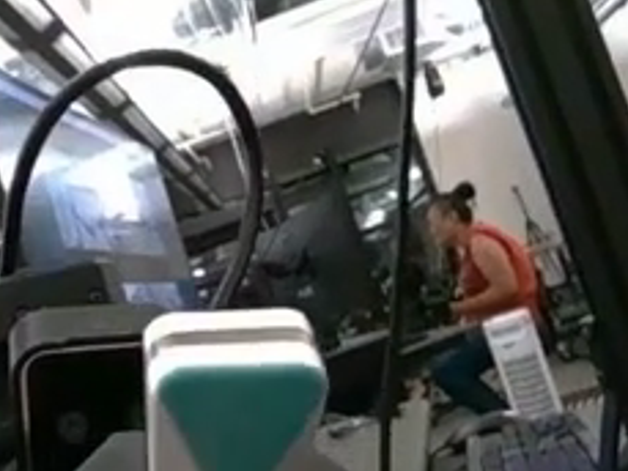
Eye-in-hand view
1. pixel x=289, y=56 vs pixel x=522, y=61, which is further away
Pixel x=289, y=56
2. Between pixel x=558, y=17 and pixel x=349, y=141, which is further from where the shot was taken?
Pixel x=349, y=141
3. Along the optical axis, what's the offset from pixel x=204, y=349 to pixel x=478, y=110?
191.1 inches
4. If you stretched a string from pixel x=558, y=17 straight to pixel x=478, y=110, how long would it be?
181.8 inches
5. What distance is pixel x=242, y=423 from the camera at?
3.0 inches
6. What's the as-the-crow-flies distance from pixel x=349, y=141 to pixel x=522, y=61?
188.3 inches
